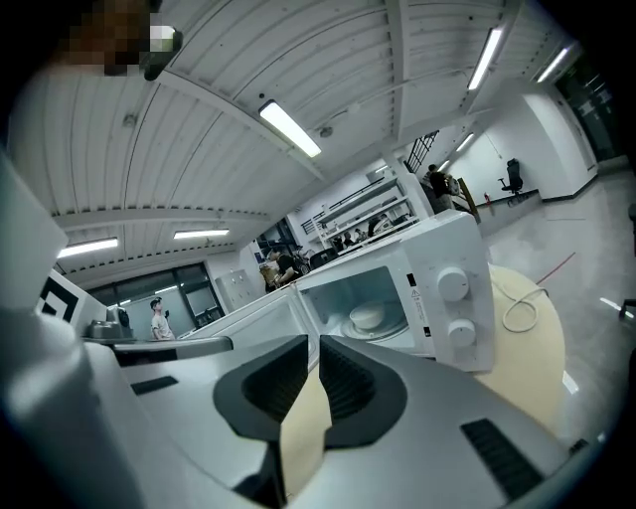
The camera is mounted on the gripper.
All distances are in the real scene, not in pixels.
Please estimate how far point [378, 334] lies from point [333, 258]. Tell me briefly.
=> Estimated: 1.18 meters.
Please estimate how far point [327, 332] lies from point [391, 160]. Tell me briefly.
=> Estimated: 3.67 meters.
Please estimate how far point [275, 137] lies from point [335, 315]. Tell me briefly.
=> Estimated: 2.14 meters.
